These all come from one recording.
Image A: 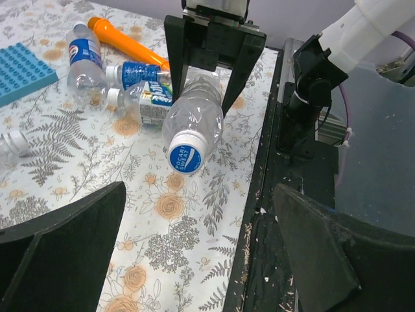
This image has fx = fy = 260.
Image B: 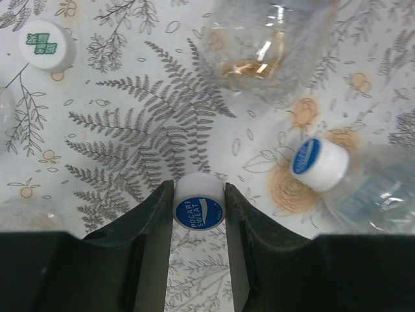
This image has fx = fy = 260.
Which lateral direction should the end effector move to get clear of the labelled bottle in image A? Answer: right
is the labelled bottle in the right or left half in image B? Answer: right
